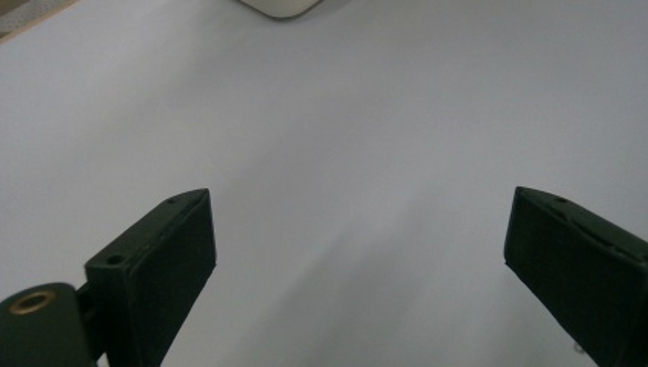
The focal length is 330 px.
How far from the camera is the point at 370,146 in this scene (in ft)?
0.57

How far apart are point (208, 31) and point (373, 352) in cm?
24.4

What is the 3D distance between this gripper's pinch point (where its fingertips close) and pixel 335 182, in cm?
5.2

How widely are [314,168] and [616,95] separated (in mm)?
156

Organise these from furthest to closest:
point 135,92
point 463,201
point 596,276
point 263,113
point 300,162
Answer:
point 135,92, point 263,113, point 300,162, point 463,201, point 596,276

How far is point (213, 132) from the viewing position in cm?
19.6

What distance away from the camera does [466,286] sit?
13.0cm

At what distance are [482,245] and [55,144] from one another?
25.6 centimetres

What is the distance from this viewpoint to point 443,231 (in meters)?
0.14

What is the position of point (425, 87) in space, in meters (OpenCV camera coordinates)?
(0.057, -0.054, 0.187)

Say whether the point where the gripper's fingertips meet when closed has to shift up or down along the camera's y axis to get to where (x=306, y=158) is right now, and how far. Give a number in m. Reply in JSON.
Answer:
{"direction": "up", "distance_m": 0.021}

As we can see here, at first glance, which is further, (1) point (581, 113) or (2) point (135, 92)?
(2) point (135, 92)

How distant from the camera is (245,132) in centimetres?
19.2

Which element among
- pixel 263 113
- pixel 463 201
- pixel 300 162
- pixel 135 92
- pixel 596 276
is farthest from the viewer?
pixel 135 92

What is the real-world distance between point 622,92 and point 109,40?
0.35 meters

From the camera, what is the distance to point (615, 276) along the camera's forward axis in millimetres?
63

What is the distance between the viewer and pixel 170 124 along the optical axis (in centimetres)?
20.5

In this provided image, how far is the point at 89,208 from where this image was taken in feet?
0.59

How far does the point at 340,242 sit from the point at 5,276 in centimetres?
17.0

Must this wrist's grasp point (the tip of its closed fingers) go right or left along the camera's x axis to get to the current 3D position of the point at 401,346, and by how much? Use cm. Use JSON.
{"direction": "right", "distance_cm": 1.9}

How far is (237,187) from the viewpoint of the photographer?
0.565ft

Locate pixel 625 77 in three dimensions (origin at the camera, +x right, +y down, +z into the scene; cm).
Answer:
(15.5, -5.5, 17.0)

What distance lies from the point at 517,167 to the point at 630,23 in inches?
4.83

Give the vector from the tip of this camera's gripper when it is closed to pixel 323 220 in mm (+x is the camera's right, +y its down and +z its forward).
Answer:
(-10, 10, 41)

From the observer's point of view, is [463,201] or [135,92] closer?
[463,201]

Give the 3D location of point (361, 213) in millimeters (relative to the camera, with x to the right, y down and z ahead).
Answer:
(17, 14, 154)
